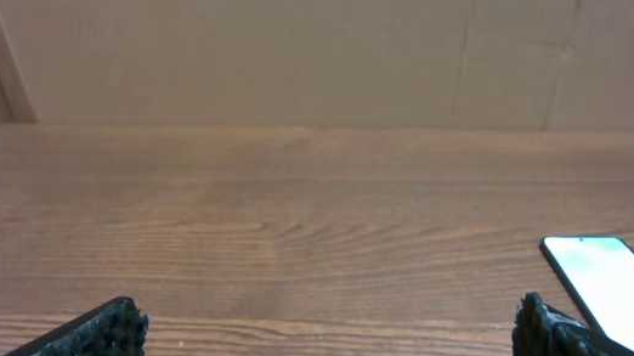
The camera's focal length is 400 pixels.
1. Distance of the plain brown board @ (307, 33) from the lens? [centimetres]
Depth: 56.0 centimetres.
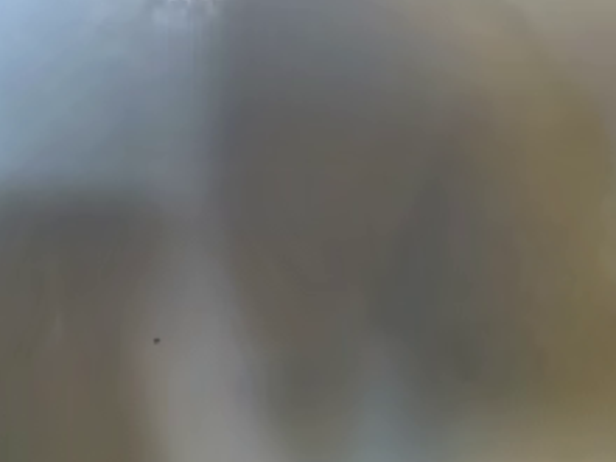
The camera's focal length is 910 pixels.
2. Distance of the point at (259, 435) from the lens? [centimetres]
Depth: 8.9 centimetres.
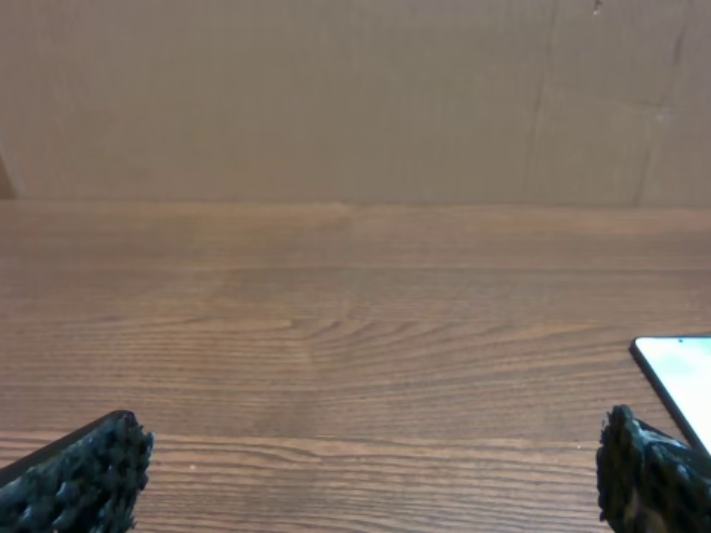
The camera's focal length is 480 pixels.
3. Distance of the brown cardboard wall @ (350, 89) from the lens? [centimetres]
Depth: 56.0 centimetres.
